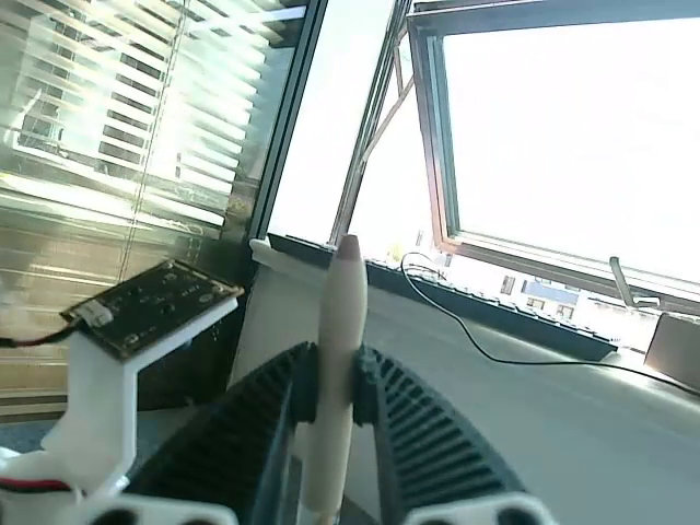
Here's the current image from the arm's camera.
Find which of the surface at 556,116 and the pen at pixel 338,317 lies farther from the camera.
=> The surface at 556,116
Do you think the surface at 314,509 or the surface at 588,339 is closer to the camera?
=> The surface at 314,509
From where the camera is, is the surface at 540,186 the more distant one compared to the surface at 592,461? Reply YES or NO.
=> YES
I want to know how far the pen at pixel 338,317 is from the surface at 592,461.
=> 38.8 cm
